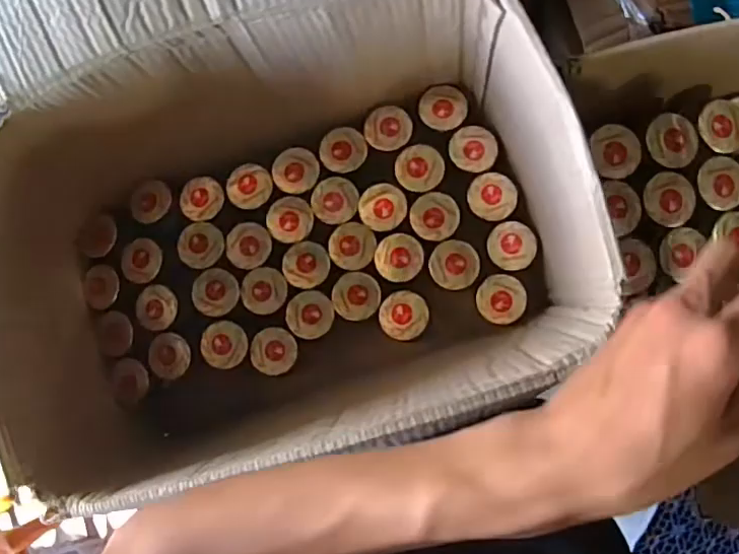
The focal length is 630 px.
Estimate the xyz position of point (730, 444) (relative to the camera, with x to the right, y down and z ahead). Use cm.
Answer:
(15.2, 6.7, 22.5)

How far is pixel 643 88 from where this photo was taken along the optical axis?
0.504 m

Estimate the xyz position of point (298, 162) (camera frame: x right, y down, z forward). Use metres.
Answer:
(-0.073, -0.118, 0.633)

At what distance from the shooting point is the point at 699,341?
0.213 metres

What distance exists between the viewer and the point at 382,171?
24.57 inches

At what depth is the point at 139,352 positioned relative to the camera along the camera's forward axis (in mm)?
617

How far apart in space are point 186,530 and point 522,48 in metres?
0.370

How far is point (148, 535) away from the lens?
28.2 centimetres

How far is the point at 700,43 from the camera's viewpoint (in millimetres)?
402

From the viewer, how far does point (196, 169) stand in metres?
0.626

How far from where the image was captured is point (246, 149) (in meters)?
0.627

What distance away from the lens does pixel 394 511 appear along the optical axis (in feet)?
0.813

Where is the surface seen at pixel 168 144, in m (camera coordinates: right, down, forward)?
(-0.203, -0.137, 0.601)
